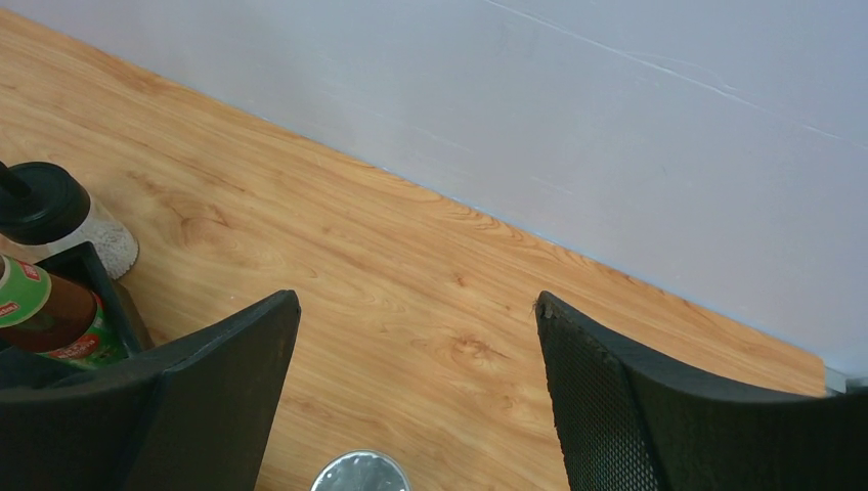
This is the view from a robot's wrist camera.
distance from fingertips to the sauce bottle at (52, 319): 277 millimetres
